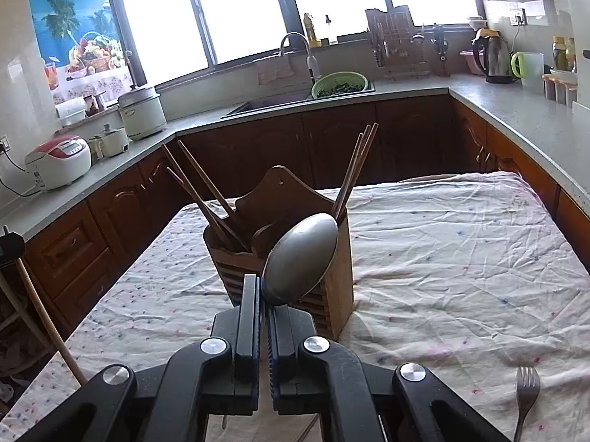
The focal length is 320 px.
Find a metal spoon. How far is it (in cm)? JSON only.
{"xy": [298, 262], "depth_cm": 10.4}
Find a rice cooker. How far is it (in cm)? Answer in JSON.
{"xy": [62, 158], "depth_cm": 116.6}
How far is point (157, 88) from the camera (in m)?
2.290
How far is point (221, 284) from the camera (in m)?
0.475
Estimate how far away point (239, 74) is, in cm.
198.7
